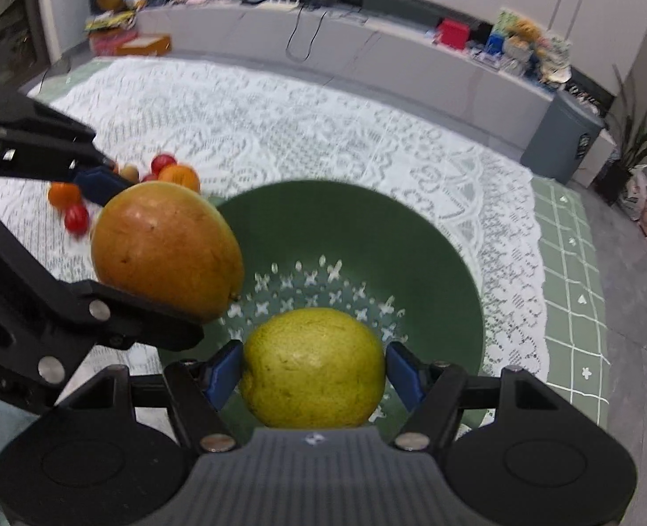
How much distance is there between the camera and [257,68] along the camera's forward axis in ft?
4.705

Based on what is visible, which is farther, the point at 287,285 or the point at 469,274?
the point at 287,285

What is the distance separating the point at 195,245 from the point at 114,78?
0.661 metres

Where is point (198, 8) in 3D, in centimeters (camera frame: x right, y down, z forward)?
(-66.7, -139.3, 130.9)

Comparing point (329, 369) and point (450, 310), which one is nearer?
point (329, 369)

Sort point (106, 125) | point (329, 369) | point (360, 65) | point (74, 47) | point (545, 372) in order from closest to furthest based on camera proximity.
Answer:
point (329, 369) → point (545, 372) → point (106, 125) → point (360, 65) → point (74, 47)

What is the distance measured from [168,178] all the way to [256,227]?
4.74 inches

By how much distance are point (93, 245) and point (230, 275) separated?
58 millimetres

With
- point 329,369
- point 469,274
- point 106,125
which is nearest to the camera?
point 329,369

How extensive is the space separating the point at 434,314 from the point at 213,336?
15.8cm

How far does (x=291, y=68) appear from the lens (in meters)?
1.460

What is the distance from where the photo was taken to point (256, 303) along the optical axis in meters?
0.262

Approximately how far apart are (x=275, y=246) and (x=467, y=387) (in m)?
0.201

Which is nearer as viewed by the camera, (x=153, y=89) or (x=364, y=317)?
(x=364, y=317)

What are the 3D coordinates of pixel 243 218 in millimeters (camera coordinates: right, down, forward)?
(-57, -32, 232)

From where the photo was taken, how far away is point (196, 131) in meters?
0.394

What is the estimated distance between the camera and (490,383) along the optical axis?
0.087m

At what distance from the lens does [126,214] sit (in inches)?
4.09

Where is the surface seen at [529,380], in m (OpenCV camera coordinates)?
(0.060, 0.034, 0.078)

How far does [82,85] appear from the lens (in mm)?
490

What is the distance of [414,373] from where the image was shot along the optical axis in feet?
0.339

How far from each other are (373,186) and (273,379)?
290 millimetres

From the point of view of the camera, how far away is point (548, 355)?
26.4cm
